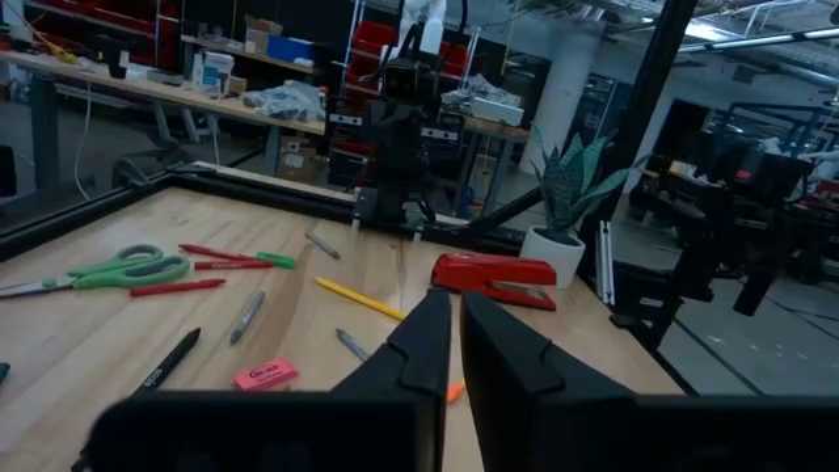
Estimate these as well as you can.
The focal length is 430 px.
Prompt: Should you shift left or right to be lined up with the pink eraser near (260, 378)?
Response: left

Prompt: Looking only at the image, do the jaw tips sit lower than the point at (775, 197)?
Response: yes

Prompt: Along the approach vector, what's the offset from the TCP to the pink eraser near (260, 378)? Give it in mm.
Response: 180 millimeters

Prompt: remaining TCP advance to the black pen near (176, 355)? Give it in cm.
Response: 18.6 centimeters

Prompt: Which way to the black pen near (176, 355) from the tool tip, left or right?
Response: left

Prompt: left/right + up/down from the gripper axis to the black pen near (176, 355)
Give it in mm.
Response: left 206 millimeters, down 146 millimeters

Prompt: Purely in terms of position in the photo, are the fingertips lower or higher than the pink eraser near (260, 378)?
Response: higher

